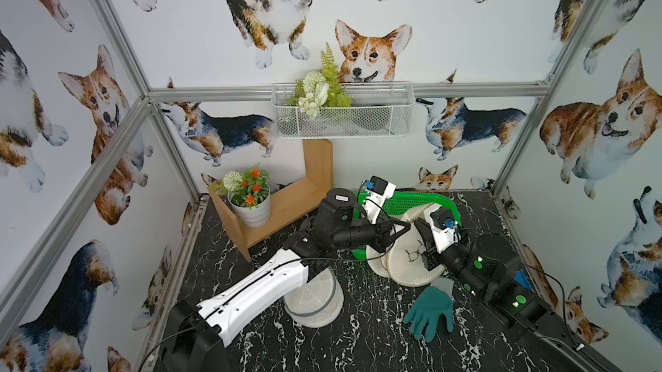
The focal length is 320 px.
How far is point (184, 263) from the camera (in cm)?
106.7
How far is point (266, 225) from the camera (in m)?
1.046
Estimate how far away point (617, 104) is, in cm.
76.3
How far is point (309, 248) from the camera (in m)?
0.569
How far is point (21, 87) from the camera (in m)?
0.565
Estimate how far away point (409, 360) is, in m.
0.844
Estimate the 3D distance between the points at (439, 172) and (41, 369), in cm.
123.6
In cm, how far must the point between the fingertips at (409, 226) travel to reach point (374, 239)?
10.4
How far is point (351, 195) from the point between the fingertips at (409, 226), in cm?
18.6
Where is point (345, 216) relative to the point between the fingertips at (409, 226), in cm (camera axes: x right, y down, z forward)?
-14.7, -2.2, -12.7
